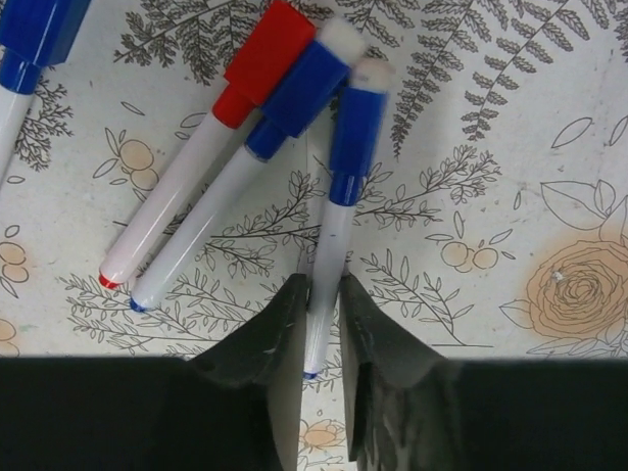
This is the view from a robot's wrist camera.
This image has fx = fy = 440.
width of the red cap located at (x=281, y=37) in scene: 0.012 m
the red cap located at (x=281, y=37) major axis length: 0.035 m
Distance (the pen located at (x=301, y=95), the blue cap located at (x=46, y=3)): 0.065 m
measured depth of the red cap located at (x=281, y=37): 0.106 m
